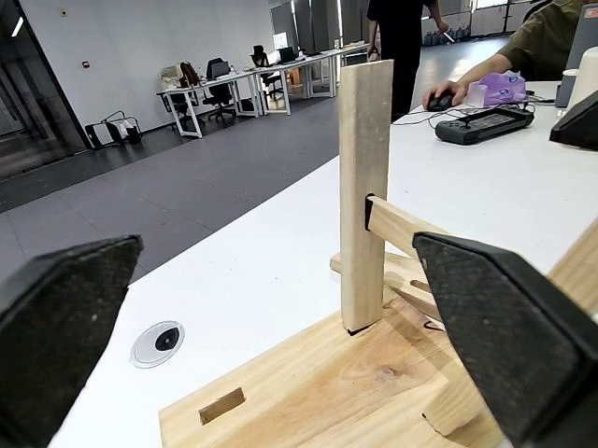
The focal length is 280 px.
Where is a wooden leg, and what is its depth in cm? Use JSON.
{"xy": [366, 83], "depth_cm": 17.0}
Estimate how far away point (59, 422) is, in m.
0.061
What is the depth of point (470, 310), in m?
0.070
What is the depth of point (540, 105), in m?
0.854
